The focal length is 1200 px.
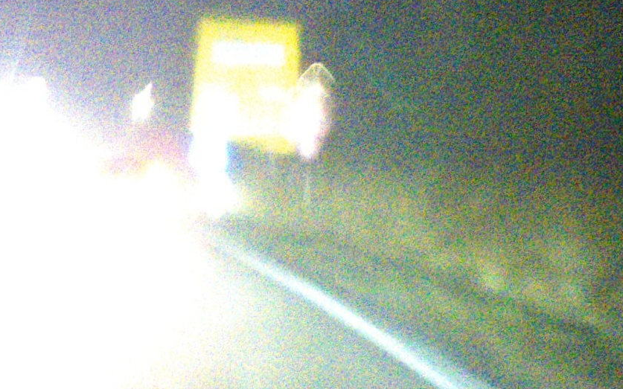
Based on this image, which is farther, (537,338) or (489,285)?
(489,285)

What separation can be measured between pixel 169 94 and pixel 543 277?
26.1 meters

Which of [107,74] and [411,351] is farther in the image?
[107,74]

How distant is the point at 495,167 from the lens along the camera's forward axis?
25.1 meters

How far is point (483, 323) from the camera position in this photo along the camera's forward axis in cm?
1168

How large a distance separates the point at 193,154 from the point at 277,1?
5755 mm

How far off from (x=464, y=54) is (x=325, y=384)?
20429 mm

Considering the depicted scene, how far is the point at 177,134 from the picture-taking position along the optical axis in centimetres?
4052

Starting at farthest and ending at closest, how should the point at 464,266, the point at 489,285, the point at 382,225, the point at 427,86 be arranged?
the point at 427,86, the point at 382,225, the point at 464,266, the point at 489,285

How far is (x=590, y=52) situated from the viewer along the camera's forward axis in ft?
69.2

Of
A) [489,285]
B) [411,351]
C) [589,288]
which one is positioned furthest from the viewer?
[489,285]

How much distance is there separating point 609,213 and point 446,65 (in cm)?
1195

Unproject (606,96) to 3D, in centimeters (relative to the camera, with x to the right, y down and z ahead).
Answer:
(514, -165, 2169)

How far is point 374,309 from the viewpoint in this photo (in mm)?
12184

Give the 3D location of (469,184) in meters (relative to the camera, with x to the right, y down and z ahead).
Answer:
(3.29, -0.21, 25.75)

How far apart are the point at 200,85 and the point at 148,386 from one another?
3293 cm

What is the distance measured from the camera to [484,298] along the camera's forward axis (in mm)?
13746

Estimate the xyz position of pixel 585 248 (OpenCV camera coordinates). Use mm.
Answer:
(3722, 695, 16942)

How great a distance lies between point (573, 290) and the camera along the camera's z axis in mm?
15164

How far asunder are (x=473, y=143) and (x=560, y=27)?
6509 millimetres

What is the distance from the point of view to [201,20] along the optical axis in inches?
1591

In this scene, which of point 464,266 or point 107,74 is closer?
point 464,266

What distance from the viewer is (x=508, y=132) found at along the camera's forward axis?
79.7 ft
